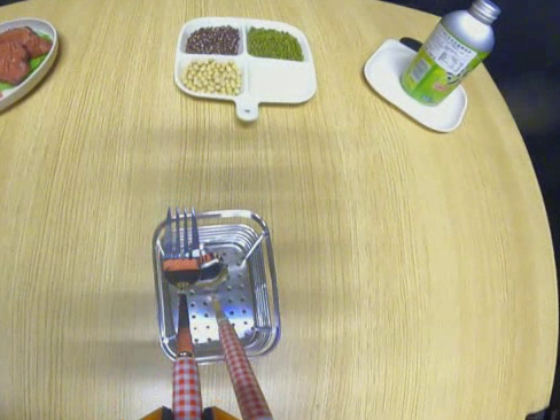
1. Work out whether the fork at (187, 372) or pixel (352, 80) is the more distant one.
pixel (352, 80)
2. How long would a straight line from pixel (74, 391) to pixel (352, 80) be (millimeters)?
488 mm
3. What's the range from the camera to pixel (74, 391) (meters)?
0.260 m
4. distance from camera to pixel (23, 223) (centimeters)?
30.9 cm
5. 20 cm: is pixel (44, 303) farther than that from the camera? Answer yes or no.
yes
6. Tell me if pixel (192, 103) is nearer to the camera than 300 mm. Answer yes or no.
no
